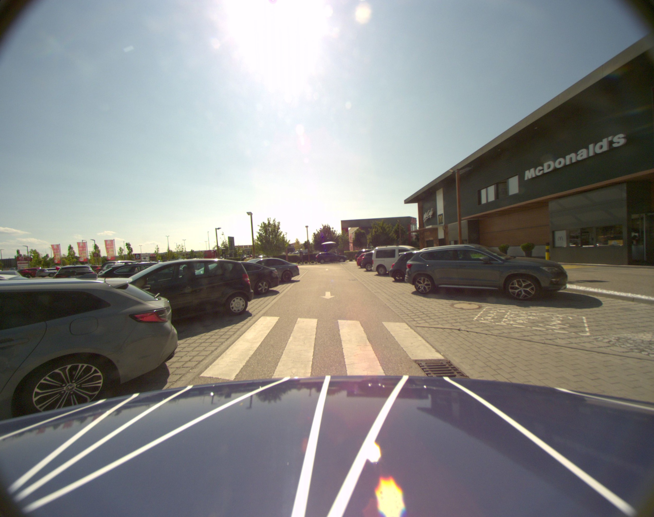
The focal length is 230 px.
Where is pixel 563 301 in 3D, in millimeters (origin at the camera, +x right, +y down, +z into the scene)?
(6507, 1116, 6368)

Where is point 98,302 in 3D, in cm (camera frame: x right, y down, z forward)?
(-268, 48, 268)

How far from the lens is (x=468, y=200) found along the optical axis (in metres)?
23.7

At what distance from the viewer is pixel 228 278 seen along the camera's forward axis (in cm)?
618

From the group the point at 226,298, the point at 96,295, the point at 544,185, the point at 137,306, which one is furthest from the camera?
the point at 544,185

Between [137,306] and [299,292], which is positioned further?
[299,292]

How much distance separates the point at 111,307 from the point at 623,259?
18.2 m

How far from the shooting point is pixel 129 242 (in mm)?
54491

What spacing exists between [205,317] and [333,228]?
3714 cm

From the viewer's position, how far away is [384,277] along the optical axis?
14.8 metres

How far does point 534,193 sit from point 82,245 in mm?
71889

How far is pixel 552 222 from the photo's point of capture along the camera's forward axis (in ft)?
45.5

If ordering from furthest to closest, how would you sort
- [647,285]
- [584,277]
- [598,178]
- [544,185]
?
[544,185] → [598,178] → [584,277] → [647,285]

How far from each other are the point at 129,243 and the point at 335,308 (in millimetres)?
66838

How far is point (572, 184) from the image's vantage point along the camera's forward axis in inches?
540

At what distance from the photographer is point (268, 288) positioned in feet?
31.8

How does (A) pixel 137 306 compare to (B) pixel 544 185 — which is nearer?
(A) pixel 137 306

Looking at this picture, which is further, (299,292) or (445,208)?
(445,208)

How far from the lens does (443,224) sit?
28.9 m

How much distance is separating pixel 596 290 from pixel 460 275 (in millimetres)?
4625

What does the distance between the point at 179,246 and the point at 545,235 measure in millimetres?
50478

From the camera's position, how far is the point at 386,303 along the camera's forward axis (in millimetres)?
7896

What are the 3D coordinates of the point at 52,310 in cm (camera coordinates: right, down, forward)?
(-290, 52, 241)
